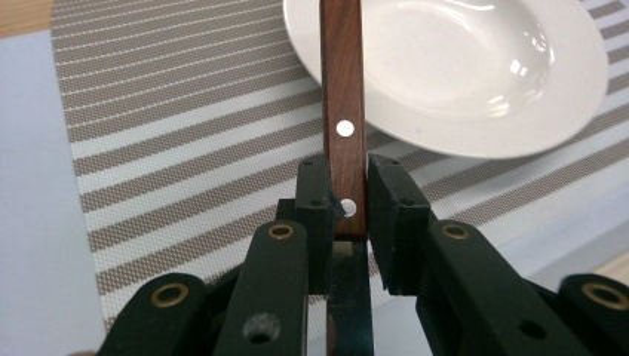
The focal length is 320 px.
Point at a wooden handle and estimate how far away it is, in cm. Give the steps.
Pixel: (341, 30)
Opposite edges: (323, 120), (363, 119)
Size in pixels = √((363 - 323)² + (120 - 119)²) = 40 px
True size ≈ 1.3 cm
Distance = focal length × true size / size in pixels = 320 × 1.3 / 40 = 10.4 cm
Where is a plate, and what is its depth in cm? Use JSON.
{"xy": [485, 68], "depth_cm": 23.1}
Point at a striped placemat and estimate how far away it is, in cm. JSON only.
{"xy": [190, 91], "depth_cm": 21.0}
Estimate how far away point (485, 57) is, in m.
0.237
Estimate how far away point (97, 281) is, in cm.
15.8
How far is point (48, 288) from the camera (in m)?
0.155
